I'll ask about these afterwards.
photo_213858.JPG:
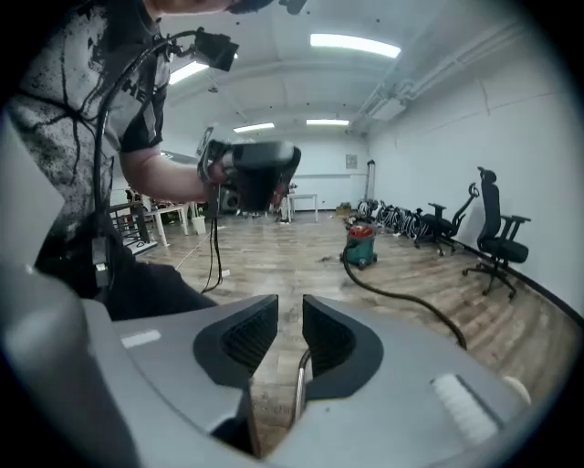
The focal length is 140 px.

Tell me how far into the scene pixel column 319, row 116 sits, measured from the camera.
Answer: It's about 3.7m away.
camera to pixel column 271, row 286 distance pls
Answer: It's 1.2m away.
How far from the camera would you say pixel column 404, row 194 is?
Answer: Roughly 2.8m from the viewpoint.
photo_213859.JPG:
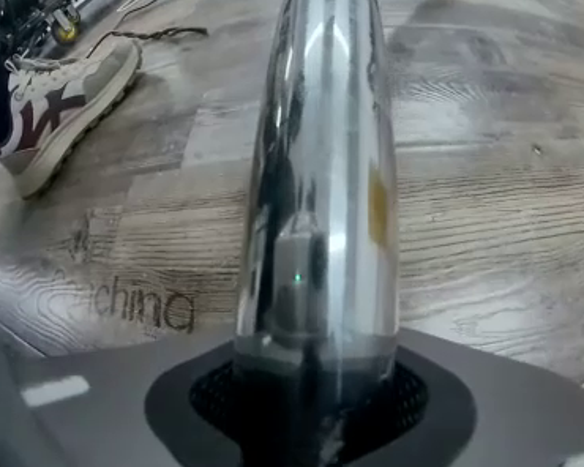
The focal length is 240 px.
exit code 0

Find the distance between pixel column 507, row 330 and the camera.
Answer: Approximately 0.1m.
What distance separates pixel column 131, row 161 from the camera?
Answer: Estimated at 0.2m.
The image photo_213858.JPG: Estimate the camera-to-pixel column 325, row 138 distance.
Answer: I'd estimate 4.4m.
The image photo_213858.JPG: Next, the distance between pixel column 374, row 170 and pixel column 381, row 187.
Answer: Roughly 0.7m.
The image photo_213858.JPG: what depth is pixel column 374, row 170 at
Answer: The depth is 4.1m.
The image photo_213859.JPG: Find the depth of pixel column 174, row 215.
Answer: Approximately 0.2m.
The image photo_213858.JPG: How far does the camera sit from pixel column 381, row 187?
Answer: It's 3.8m away.
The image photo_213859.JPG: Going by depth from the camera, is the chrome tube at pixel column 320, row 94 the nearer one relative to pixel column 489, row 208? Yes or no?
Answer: yes
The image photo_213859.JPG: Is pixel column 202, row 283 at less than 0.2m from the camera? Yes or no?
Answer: yes
